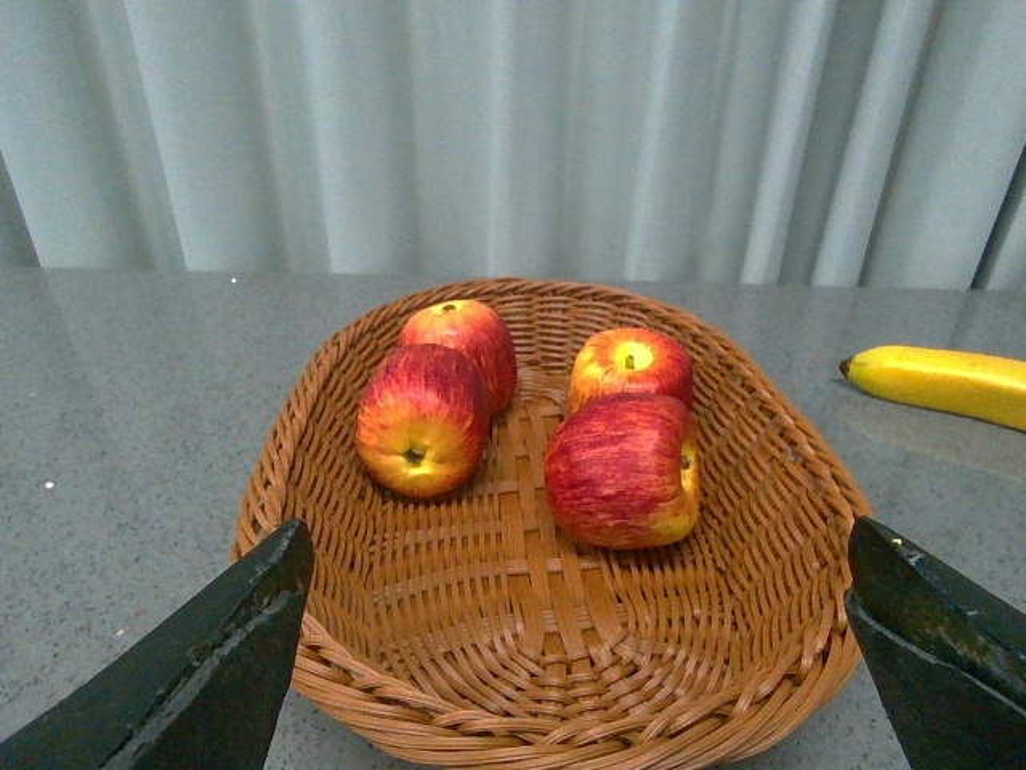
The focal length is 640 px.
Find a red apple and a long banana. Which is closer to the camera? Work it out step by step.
Red apple: at (465, 324), depth ≈ 35.5 cm
Long banana: at (978, 385), depth ≈ 41.1 cm
Depths: 35.5 < 41.1
Closer to the camera: red apple
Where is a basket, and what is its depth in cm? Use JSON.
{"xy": [472, 640], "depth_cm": 24.7}
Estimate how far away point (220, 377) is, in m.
0.456
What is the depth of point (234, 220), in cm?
64.3
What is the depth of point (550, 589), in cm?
27.3
